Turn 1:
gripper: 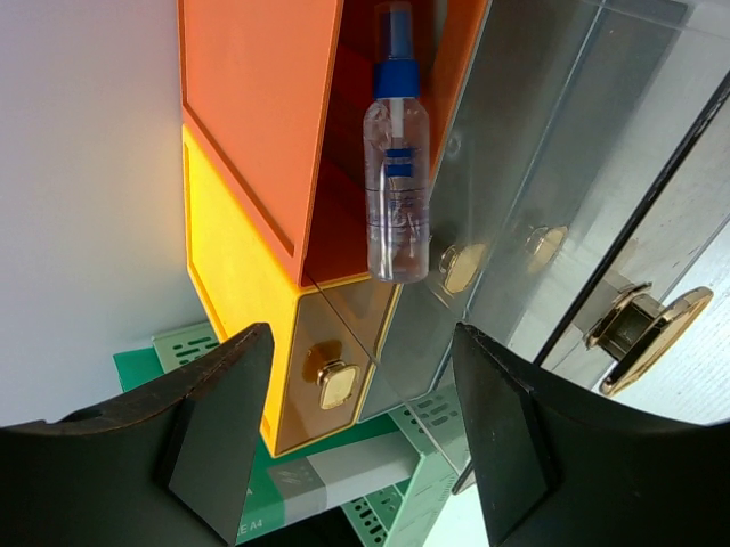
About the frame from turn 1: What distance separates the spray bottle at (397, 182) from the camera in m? About 0.213 m from the camera.
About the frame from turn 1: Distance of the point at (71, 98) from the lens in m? 0.324 m or so.
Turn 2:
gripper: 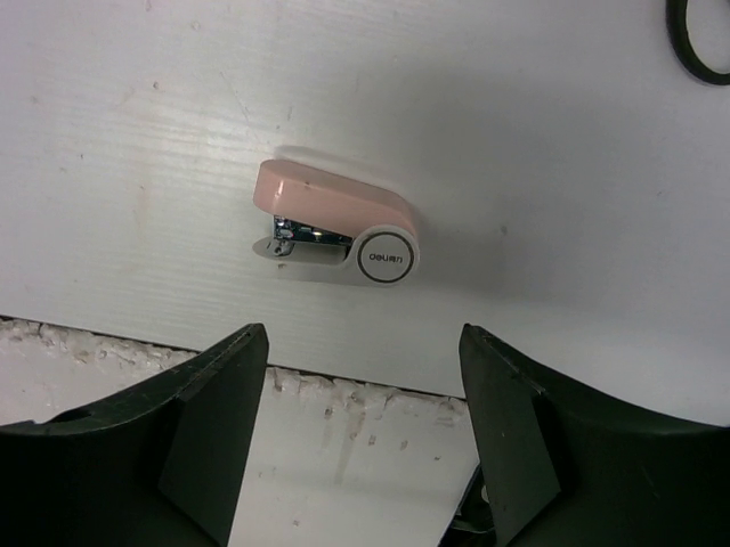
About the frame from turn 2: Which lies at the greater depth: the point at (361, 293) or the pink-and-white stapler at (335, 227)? The point at (361, 293) is the farther one.
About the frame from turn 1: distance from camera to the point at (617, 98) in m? The camera is 0.275 m from the point at (617, 98).
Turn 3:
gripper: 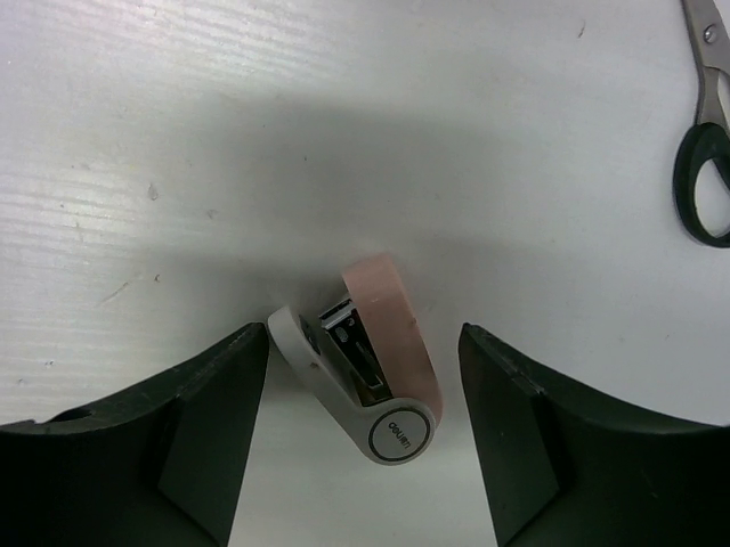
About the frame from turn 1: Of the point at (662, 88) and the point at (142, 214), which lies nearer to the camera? Going with the point at (662, 88).
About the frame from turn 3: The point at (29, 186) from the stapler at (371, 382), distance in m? 0.111 m
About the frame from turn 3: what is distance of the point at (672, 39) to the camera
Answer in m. That's 0.143 m.
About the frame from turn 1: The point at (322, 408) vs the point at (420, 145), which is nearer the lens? The point at (420, 145) sits closer.
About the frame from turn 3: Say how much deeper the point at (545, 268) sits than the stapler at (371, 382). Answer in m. Looks like 0.024 m.
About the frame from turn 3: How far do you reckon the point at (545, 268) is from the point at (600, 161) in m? I'd say 0.041 m.
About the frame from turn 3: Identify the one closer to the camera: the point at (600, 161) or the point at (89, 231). It's the point at (89, 231).
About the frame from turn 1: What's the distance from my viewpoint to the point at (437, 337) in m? Depth: 0.335 m.
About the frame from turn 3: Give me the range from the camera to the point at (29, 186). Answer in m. The camera is 0.121 m from the point at (29, 186).
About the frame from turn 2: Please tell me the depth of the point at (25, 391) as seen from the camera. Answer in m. About 0.235 m from the camera.
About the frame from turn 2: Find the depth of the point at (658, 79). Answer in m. The depth is 0.159 m.
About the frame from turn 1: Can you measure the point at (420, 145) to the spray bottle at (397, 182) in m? Estimated: 0.020 m.
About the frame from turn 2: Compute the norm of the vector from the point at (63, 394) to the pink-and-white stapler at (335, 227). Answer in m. Around 0.184 m.
